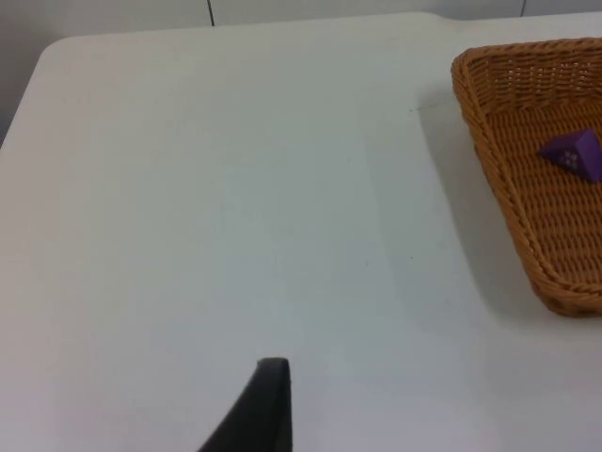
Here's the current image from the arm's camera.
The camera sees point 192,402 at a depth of 40.8 cm.
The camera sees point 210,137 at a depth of 60.1 cm.
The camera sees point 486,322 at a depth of 44.5 cm.
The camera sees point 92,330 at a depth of 45.0 cm.
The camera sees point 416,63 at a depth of 67.7 cm.
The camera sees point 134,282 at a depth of 48.0 cm.
